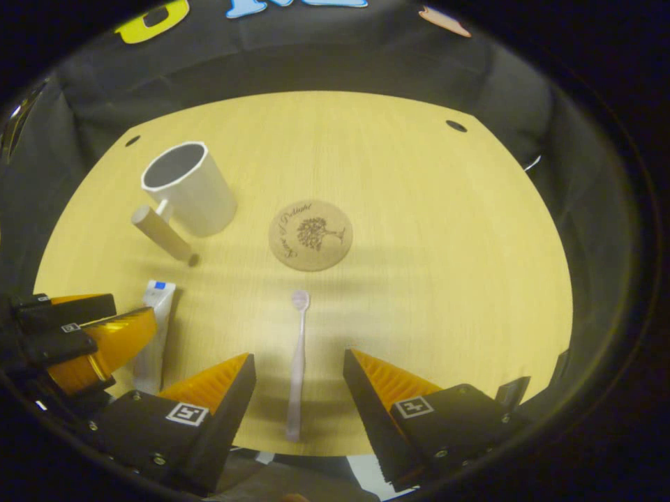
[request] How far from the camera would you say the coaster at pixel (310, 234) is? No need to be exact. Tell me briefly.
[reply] Approximately 0.21 m.
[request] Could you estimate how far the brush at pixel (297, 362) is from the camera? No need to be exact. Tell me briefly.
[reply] 0.16 m or so.
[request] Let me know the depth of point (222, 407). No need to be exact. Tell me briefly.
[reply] It's about 0.07 m away.
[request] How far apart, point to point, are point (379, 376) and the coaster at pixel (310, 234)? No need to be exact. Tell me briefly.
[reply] Roughly 0.15 m in a straight line.
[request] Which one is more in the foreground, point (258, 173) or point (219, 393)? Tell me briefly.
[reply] That would be point (219, 393).
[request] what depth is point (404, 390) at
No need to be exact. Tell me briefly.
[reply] Somewhere near 0.09 m.
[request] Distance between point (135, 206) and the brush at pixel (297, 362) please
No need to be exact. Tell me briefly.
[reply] Looks like 0.32 m.
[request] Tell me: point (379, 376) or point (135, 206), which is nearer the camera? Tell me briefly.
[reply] The closer one is point (379, 376).
